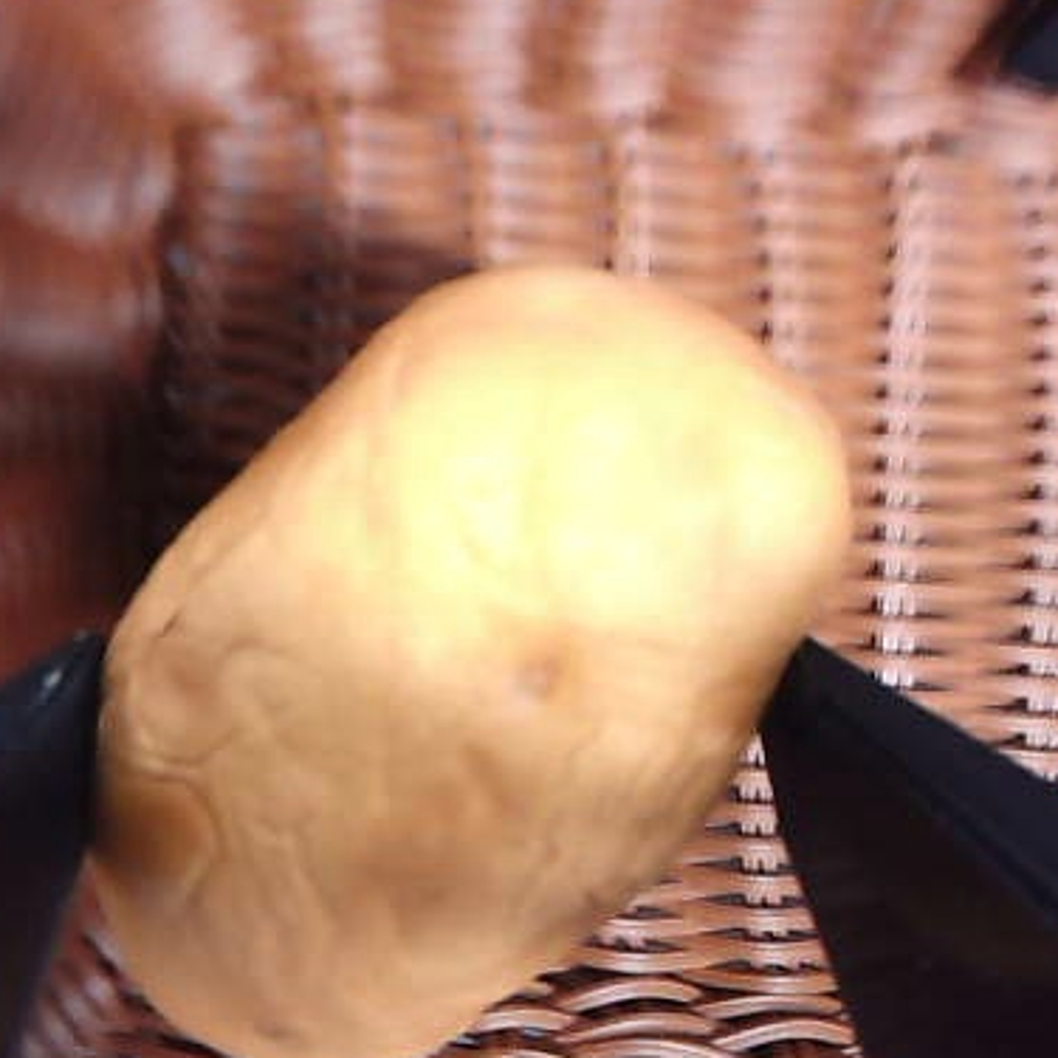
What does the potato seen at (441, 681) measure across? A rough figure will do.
51 millimetres.

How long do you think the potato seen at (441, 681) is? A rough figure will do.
81 millimetres.

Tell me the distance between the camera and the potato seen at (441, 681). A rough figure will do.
101 millimetres.

